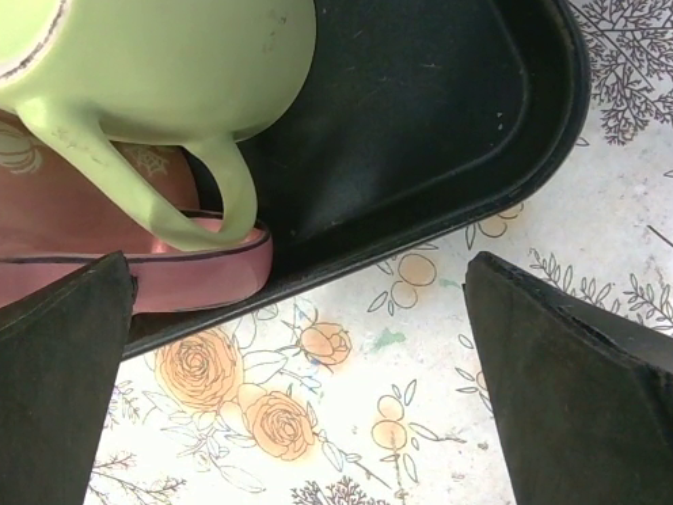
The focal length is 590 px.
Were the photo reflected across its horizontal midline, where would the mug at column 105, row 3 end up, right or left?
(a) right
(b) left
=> (b) left
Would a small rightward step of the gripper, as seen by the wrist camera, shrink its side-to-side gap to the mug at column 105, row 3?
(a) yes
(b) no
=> (b) no
